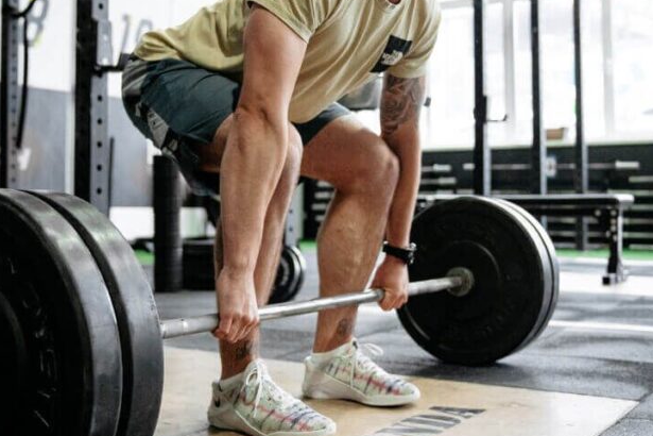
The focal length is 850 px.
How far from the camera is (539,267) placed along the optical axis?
2.04m

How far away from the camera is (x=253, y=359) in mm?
1590

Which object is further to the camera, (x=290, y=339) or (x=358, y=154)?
(x=290, y=339)

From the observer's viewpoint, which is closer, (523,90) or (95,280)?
(95,280)

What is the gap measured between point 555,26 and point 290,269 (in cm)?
568

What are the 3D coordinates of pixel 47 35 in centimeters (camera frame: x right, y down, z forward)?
(-213, -139, 638)

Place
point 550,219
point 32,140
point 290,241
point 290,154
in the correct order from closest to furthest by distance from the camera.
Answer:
point 290,154, point 290,241, point 32,140, point 550,219

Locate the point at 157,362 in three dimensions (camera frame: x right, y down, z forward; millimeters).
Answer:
(-202, 172, 1017)

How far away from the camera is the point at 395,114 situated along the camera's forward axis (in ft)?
5.97

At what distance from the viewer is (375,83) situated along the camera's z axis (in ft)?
7.40

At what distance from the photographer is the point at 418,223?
221cm

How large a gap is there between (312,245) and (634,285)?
4.22m

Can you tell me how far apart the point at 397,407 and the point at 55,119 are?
17.4 feet

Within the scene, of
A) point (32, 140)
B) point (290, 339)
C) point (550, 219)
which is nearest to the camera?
point (290, 339)

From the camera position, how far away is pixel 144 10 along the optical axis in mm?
7178

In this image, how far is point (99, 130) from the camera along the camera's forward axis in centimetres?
223

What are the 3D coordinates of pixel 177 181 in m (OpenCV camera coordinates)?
(-0.68, -0.17, 3.88)

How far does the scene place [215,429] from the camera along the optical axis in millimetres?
1597

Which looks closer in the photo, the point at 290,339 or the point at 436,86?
the point at 290,339

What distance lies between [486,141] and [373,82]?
2064mm

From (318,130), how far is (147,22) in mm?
5801

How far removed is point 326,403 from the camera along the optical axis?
179 cm

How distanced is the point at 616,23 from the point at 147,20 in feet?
13.8
